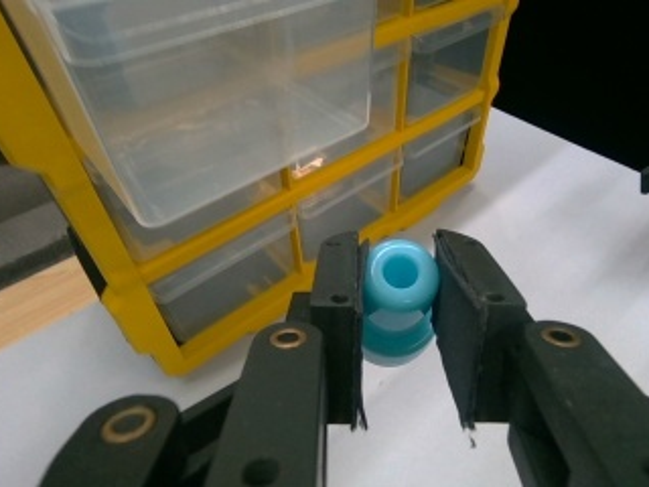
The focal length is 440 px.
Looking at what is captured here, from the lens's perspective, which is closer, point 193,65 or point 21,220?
point 193,65

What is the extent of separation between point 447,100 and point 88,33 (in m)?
0.356

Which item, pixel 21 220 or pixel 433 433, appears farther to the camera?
pixel 21 220

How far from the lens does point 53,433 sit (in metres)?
0.334

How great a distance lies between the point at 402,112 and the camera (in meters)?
0.371

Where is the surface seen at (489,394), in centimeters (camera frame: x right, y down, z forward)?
(2.9, 2.7, 7.6)

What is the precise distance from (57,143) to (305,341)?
7.39 inches

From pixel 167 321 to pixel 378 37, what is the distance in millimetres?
253

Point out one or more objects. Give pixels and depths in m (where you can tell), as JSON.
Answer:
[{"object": "yellow organiser", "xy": [61, 181], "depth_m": 0.215}, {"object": "blue ring-shaped spool", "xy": [400, 297]}]

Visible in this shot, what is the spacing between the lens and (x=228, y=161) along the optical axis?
0.172 m

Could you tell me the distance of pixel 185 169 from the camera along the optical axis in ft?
0.533

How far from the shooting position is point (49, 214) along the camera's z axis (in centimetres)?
151.6

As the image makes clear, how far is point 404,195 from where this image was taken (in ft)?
1.489

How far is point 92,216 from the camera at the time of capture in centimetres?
23.5

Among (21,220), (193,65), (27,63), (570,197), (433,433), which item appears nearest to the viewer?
(193,65)

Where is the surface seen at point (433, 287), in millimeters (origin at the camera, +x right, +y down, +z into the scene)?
(23, 9, 93)

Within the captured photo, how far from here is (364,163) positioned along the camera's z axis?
14.46 inches

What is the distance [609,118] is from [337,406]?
1024 mm
